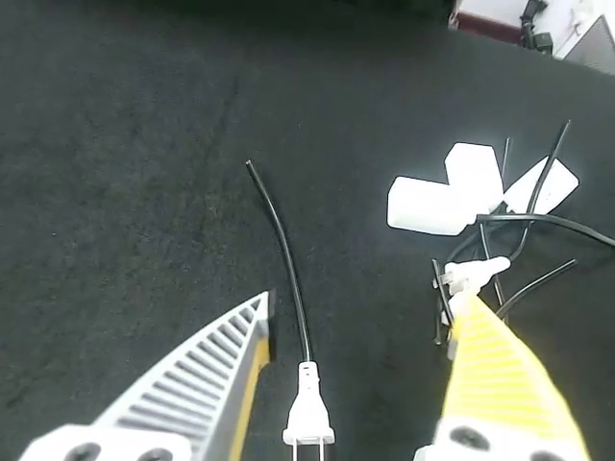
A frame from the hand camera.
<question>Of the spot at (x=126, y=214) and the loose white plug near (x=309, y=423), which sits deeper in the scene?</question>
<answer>spot at (x=126, y=214)</answer>
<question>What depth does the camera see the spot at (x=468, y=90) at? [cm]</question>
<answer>35.6</answer>
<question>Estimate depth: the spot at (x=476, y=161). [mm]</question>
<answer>298</answer>
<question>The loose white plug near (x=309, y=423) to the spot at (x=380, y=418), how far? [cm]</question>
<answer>4.3</answer>
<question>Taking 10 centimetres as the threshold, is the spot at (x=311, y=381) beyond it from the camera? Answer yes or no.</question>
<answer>yes</answer>
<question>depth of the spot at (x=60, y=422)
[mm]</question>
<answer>204</answer>
